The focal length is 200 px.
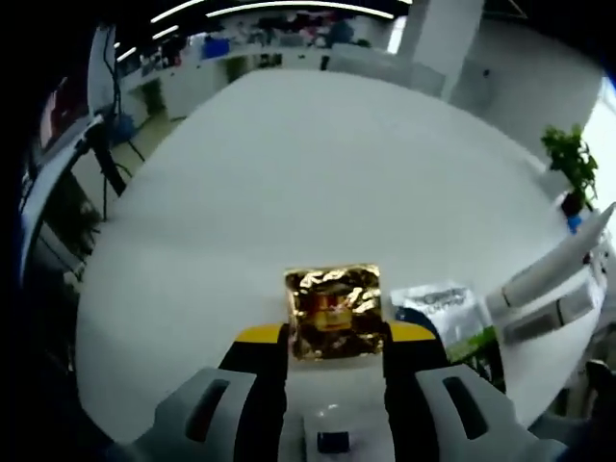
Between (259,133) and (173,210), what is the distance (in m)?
0.187

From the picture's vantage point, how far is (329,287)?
5.11 inches

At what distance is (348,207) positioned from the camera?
220 millimetres

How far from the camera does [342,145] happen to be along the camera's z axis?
0.956 ft

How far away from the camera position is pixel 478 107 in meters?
1.765

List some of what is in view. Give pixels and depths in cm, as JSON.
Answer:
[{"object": "table", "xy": [318, 173], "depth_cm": 24.6}, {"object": "gold sachet", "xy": [333, 311], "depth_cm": 12.5}]

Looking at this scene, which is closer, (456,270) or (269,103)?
(456,270)

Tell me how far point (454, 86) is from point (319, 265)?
10.535ft

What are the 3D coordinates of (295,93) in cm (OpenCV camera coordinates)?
(-8.1, -36.9, 42.9)

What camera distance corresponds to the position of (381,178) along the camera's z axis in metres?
0.256

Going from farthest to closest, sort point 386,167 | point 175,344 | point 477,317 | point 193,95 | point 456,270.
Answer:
point 193,95
point 386,167
point 456,270
point 477,317
point 175,344

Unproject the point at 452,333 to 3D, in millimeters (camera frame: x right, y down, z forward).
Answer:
(115, 88, 146)

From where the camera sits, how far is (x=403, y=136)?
0.347m

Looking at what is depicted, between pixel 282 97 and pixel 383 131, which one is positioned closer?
pixel 383 131

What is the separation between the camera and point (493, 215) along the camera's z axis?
0.843 feet

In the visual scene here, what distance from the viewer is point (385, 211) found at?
0.223 metres

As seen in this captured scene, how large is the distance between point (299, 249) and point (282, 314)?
6.1 centimetres

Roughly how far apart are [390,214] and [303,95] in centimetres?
41.0
